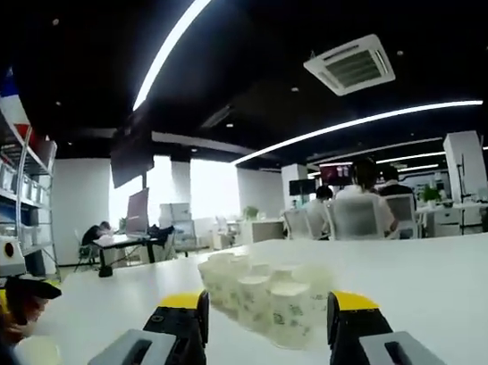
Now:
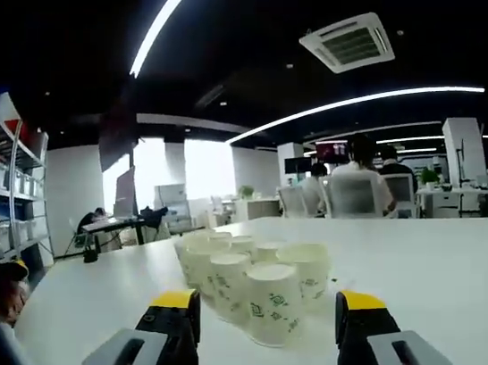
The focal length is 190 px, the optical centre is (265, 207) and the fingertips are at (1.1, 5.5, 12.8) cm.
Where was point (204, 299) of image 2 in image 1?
[227, 312]
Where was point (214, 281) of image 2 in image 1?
[239, 297]
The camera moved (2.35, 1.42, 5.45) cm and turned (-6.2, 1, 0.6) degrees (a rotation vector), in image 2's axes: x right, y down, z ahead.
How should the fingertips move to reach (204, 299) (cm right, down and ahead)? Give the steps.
In image 1: (227, 312)
Lens distortion: too large to triangulate
Depth by eye ≈ 27.0 cm
Right of the camera ≈ -9.9 cm
Down from the camera ≈ 15.0 cm
From the fingertips = (right, down, depth) − fingertips = (-9.9, 15.0, 27.0) − (1.1, 5.5, 12.8) = (-11.0, 9.5, 14.2) cm
Would closing now pinch that exact spot? no
